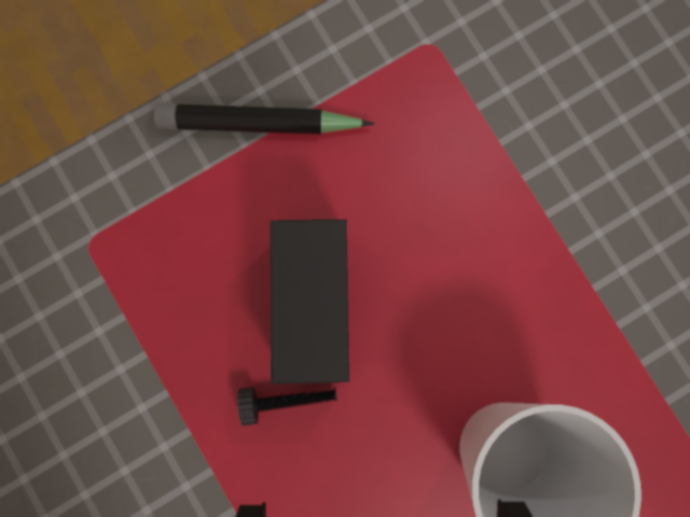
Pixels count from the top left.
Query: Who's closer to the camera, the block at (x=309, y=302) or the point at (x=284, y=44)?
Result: the block at (x=309, y=302)
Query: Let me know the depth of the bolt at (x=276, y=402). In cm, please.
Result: 38.0 cm
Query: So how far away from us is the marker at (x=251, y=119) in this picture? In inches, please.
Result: 15.6 in
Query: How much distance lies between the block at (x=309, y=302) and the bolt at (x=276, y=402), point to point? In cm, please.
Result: 8.7 cm
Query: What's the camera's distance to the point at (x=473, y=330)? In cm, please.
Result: 40.1 cm
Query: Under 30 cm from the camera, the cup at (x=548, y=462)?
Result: no
